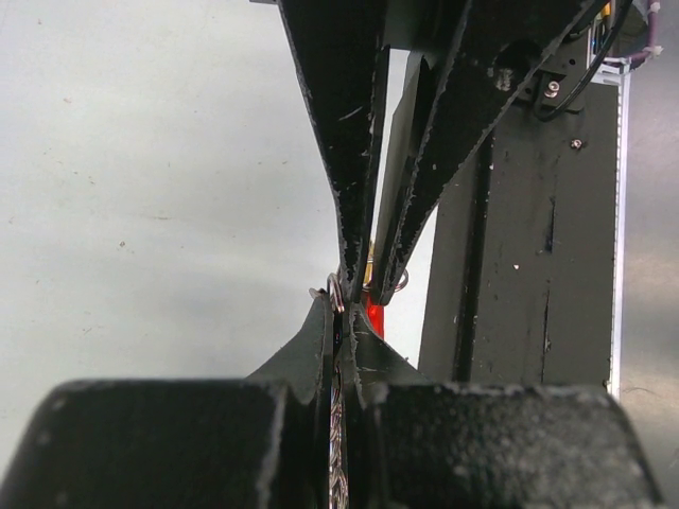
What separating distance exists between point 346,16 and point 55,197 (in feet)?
1.105

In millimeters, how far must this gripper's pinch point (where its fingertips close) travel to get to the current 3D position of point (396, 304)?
193

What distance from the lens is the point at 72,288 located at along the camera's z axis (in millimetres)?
311

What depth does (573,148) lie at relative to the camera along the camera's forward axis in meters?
0.372

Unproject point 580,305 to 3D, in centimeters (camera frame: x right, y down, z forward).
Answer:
(20.0, 4.0, 34.6)

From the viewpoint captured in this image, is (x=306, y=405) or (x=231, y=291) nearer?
(x=306, y=405)

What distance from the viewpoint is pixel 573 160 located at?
370mm

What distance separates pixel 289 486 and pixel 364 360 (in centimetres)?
4.9

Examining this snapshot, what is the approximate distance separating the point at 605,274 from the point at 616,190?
0.260 feet

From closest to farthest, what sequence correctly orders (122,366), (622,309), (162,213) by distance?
(122,366), (162,213), (622,309)

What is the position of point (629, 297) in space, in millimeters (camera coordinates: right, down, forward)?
(246, 34, 352)

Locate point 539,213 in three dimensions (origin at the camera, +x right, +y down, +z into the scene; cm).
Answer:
(17.0, -3.8, 35.8)

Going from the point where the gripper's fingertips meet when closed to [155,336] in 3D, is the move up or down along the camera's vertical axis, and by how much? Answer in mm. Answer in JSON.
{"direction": "down", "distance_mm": 41}

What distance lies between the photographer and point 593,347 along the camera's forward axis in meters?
0.340

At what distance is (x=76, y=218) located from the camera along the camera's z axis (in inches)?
12.64

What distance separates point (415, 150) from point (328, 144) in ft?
0.067

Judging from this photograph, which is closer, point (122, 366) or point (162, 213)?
point (122, 366)

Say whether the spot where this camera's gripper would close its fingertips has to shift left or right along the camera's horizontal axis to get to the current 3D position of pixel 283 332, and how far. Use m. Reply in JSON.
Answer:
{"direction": "left", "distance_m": 0.044}

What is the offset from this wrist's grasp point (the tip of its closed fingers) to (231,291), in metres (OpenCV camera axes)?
(-0.085, 0.008, 0.173)

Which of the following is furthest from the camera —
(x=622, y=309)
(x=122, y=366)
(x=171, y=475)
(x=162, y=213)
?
(x=622, y=309)

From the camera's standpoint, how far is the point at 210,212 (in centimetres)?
33.2

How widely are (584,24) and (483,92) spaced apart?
0.388 m

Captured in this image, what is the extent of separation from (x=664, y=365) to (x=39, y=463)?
43.6 centimetres

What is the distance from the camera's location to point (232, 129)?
1.139ft

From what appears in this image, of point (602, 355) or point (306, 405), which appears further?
point (602, 355)

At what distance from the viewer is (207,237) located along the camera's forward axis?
328 millimetres

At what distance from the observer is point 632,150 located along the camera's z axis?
0.380m
